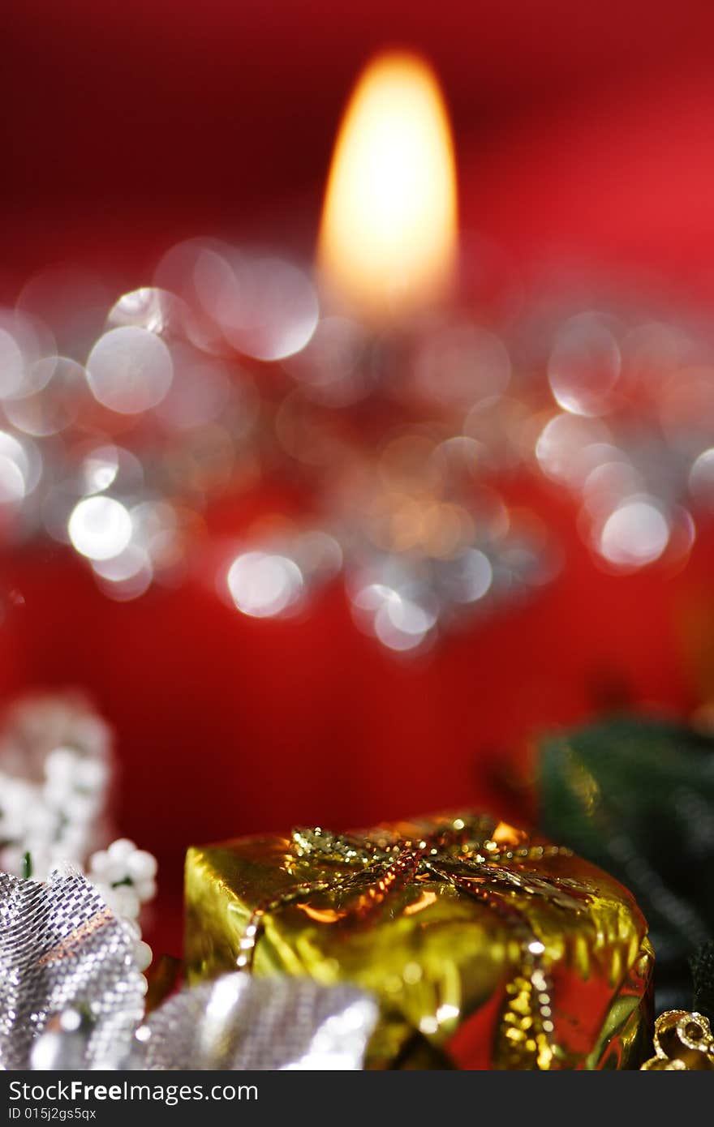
Query: What does the gold gift box measure lengthwise?
A) 7.3 centimetres B) 14.9 centimetres C) 3.6 centimetres
Result: C)
